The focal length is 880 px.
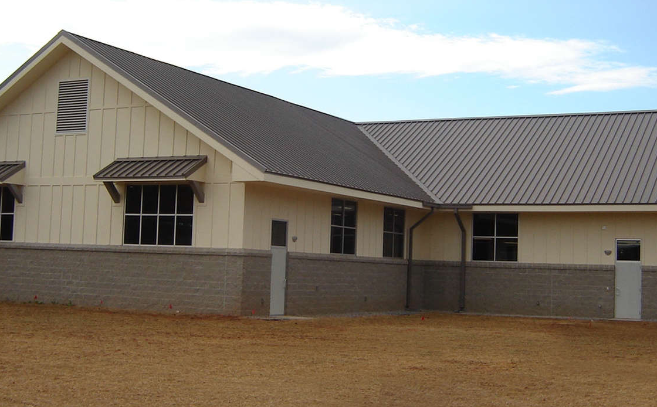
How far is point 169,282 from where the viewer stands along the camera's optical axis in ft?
65.0

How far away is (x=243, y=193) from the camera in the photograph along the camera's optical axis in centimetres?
1905

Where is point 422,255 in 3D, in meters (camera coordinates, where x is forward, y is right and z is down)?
(26.28, 2.78, 1.54)

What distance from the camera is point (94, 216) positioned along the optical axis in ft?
69.1

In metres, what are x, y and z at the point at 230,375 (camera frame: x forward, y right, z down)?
(11.10, -1.22, 2.15)

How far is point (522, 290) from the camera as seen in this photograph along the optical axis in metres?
24.9

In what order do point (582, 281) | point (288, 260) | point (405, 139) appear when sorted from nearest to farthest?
point (288, 260) < point (582, 281) < point (405, 139)

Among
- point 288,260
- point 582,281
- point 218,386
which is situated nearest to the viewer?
point 218,386

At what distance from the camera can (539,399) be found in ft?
33.2

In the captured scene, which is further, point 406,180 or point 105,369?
point 406,180

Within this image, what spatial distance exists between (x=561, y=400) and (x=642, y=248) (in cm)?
1464

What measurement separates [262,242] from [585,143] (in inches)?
490

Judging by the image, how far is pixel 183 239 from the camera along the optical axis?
64.9ft

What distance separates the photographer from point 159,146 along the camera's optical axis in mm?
20118

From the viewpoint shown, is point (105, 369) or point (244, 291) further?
point (244, 291)

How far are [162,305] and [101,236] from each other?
2.44m

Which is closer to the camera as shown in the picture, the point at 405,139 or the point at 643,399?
the point at 643,399

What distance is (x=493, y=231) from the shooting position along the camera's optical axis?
997 inches

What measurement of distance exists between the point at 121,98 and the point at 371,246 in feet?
25.4

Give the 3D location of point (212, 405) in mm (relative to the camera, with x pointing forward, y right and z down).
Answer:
(9045, -1188, 2060)

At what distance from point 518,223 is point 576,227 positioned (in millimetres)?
1612

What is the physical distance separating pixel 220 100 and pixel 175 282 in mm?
5572

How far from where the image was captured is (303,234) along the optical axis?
21.2 meters
